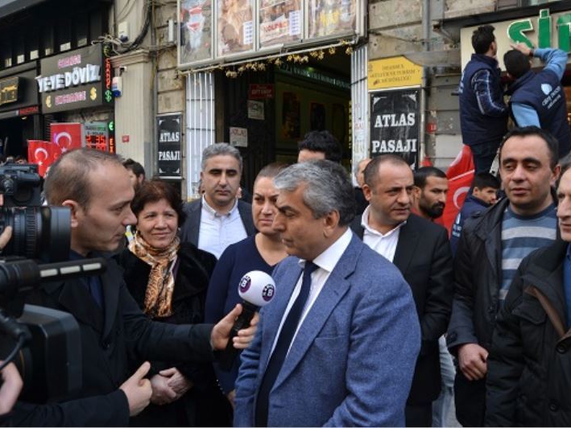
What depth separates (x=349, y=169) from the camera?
10666mm

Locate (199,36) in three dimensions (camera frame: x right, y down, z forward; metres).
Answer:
(-1.57, -3.24, 10.15)

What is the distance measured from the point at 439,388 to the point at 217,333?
4.63ft

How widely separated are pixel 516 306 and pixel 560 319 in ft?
0.77

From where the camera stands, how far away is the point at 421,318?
3065 millimetres

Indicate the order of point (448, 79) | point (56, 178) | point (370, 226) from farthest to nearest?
point (448, 79) → point (370, 226) → point (56, 178)

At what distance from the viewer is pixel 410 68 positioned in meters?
7.41

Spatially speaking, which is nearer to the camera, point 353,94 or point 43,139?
point 353,94

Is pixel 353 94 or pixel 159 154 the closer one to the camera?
pixel 353 94

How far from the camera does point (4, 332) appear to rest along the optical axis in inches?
51.0

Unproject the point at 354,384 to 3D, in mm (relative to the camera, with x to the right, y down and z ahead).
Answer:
(240, 590, 1932)

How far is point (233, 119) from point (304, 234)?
8.92 m

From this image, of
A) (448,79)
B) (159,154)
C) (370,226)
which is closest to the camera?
(370,226)

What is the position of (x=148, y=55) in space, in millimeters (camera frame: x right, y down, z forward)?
(-2744, -3171, 11119)

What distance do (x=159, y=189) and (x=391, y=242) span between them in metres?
1.41

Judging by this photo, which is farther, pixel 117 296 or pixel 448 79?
pixel 448 79

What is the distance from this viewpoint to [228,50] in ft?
31.8

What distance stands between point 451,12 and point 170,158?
607 centimetres

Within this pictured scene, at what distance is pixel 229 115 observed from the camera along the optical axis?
10736 mm

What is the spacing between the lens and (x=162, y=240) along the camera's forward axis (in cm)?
319

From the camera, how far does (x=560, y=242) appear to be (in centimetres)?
246

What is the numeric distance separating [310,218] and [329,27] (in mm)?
6673

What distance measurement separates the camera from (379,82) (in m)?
7.78
